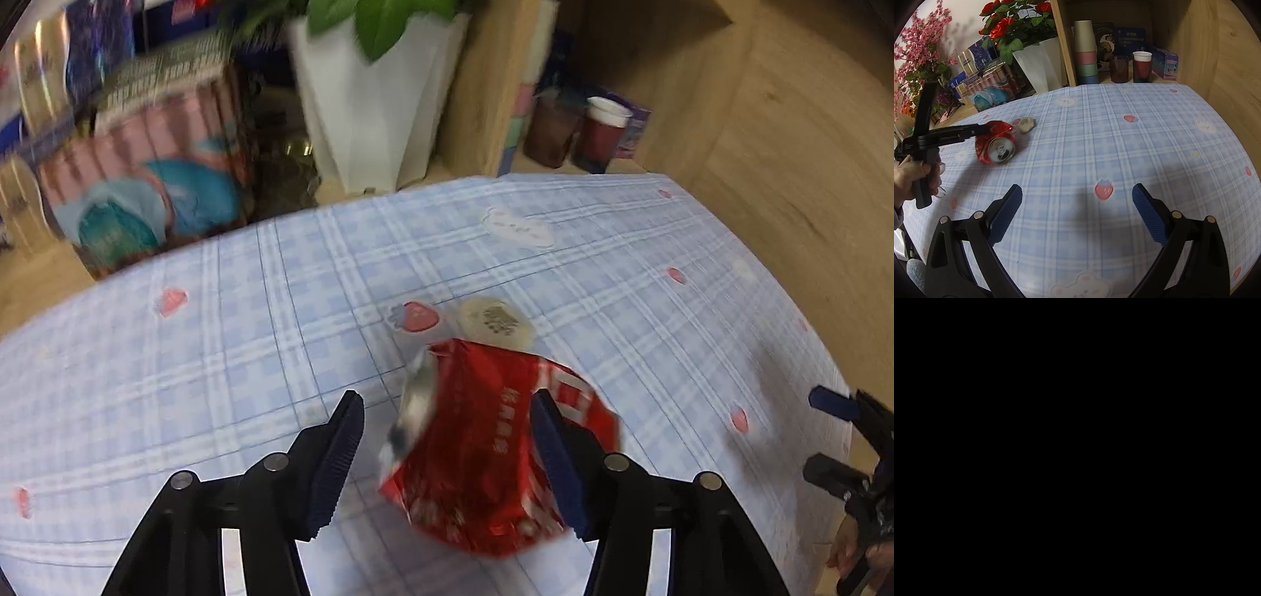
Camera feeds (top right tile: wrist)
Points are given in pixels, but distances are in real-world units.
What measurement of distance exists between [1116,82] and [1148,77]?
4.63 inches

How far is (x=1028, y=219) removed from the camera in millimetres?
164

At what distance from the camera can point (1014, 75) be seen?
0.466 metres

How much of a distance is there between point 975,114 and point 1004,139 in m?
0.384

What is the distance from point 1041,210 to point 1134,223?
0.120 m

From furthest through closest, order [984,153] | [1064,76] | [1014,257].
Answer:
[1064,76] → [984,153] → [1014,257]

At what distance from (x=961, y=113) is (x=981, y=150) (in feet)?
2.258

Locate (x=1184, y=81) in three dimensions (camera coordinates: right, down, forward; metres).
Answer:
(0.399, -0.246, 0.377)

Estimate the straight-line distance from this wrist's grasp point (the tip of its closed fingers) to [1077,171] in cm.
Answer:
7.6

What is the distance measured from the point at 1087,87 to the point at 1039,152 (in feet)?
0.831

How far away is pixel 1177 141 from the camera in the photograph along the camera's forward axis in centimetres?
20.8

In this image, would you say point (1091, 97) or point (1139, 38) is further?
point (1139, 38)

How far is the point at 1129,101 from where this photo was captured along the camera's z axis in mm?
313

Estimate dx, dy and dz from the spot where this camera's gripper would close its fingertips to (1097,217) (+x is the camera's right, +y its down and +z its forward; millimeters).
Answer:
(22, 49, 26)

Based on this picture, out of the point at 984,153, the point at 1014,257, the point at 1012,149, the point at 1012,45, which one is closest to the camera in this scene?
the point at 1014,257

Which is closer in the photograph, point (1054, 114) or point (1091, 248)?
point (1091, 248)

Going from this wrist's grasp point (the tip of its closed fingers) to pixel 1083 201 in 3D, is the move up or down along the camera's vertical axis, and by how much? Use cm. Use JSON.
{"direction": "down", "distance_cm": 3.3}

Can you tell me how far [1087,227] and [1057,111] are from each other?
25.6 cm

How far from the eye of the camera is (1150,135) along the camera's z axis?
229mm

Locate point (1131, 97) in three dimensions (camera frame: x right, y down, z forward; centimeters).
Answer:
(13.4, -12.4, 32.2)

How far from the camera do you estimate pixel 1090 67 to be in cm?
39.5

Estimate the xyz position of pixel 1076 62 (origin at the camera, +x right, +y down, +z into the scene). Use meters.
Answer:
(-0.004, -0.262, 0.381)

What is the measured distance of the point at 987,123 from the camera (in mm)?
250

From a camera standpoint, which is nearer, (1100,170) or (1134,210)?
(1134,210)

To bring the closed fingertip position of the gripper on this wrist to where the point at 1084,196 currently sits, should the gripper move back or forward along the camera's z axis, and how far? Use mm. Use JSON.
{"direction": "forward", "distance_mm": 48}

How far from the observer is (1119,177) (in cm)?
18.8

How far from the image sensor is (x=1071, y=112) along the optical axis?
12.32 inches
